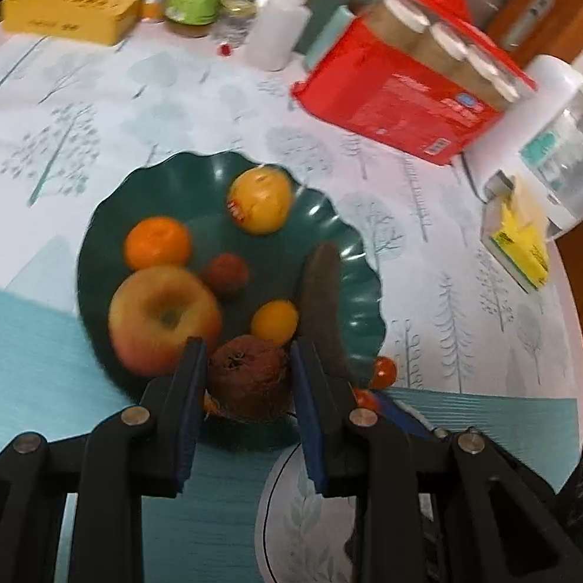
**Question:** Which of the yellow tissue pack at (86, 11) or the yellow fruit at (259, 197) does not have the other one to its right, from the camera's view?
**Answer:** the yellow fruit

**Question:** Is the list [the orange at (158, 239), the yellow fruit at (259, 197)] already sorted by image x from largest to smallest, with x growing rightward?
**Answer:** no

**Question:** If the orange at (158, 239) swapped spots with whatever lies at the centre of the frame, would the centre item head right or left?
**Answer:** left

